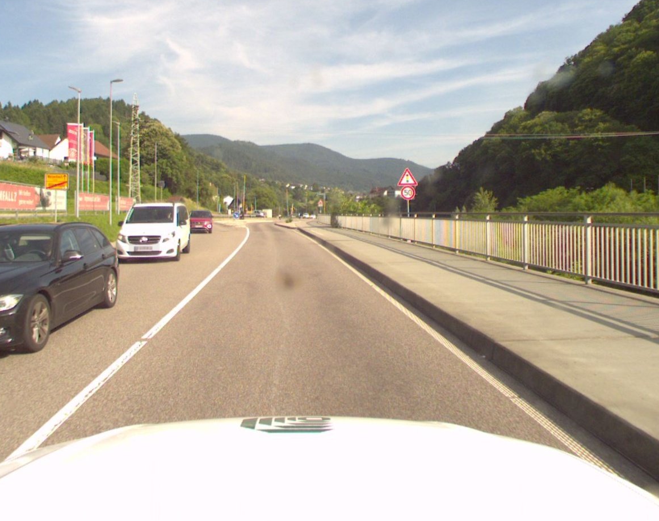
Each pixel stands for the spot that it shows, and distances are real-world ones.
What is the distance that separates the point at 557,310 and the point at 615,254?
2.45 metres

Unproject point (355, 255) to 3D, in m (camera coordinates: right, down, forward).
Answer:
(0.65, -0.16, 16.17)

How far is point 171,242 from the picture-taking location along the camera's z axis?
660 inches

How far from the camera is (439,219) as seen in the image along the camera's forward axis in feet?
60.1

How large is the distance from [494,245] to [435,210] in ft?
16.3

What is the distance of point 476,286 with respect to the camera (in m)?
9.63

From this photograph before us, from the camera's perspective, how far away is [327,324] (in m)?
7.35

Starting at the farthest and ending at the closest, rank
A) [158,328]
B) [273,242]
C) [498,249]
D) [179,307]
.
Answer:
[273,242] → [498,249] → [179,307] → [158,328]

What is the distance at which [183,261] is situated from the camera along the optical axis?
16525 millimetres

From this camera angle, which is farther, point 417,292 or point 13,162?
point 13,162

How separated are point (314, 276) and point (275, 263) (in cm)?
319

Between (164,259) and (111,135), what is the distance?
14.5 meters

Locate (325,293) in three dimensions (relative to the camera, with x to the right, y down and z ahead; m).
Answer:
(-0.13, 0.57, 10.17)

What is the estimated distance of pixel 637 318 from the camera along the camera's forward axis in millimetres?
6842

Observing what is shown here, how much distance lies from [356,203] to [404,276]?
120 ft

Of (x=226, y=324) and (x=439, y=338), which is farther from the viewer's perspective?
(x=226, y=324)

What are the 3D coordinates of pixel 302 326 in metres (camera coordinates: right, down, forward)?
(-0.39, 0.84, 7.31)

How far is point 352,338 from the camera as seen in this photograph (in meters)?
6.68

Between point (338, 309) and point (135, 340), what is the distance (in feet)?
10.5

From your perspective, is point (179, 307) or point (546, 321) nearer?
point (546, 321)

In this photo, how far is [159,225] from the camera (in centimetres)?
1699

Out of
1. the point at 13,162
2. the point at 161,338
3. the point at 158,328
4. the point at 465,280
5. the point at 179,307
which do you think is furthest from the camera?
the point at 13,162

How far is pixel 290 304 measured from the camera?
8.93 m
